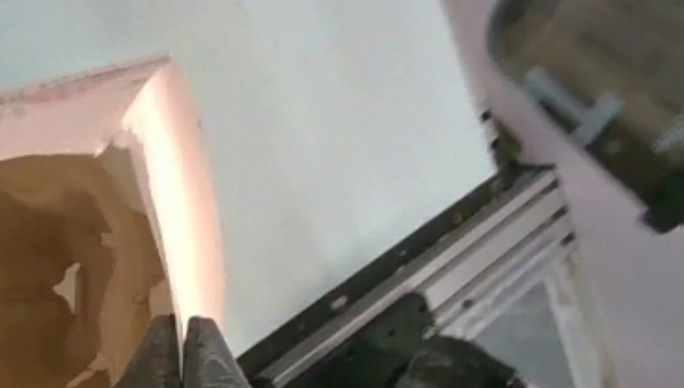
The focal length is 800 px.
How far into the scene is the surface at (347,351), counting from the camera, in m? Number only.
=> 0.656
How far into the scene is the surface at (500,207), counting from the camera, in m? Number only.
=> 0.800
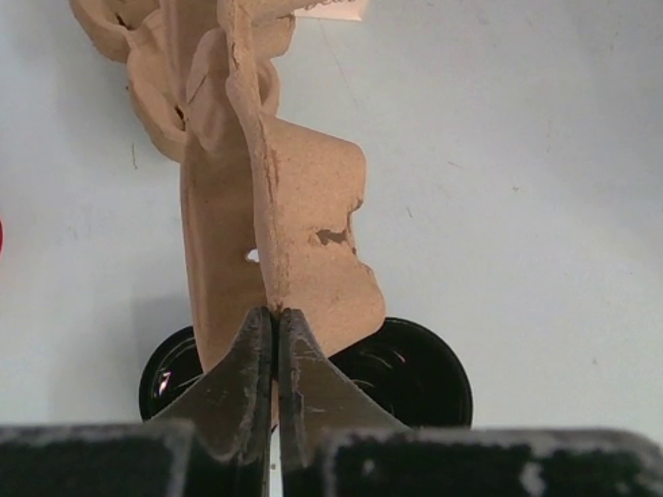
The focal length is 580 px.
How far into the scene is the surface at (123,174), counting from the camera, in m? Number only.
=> 0.474
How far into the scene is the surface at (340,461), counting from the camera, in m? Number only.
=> 0.033
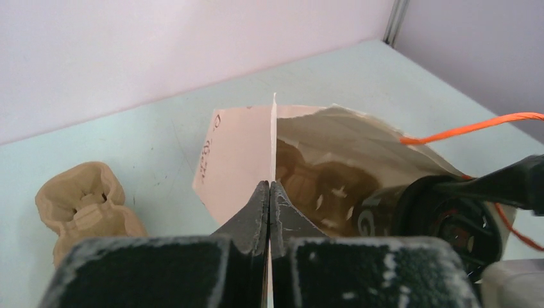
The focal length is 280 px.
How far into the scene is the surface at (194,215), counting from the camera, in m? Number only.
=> 0.467
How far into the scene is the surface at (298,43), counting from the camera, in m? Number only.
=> 0.746
